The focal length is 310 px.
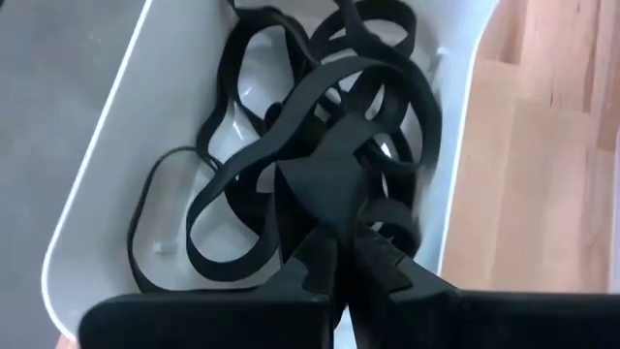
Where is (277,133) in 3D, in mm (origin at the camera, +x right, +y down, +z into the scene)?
(-16, -20, 142)

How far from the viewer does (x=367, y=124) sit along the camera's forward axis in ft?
0.473

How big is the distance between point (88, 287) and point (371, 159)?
123 millimetres

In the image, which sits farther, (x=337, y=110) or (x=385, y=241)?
(x=337, y=110)

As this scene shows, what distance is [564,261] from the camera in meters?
0.178

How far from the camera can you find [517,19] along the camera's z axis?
207mm

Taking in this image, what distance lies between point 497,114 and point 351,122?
112 millimetres

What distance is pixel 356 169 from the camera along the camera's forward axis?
0.114 m

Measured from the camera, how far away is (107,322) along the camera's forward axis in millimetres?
35

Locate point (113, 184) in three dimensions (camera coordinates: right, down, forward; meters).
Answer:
(-0.077, 0.003, 0.121)

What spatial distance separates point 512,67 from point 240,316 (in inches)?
9.15

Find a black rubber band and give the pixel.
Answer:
(260,160)

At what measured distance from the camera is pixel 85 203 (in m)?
0.110

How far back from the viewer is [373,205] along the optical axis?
0.470 ft

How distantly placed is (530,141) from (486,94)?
0.039 m

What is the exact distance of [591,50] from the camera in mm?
202

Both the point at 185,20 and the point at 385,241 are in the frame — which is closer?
the point at 385,241

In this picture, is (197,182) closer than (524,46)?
Yes
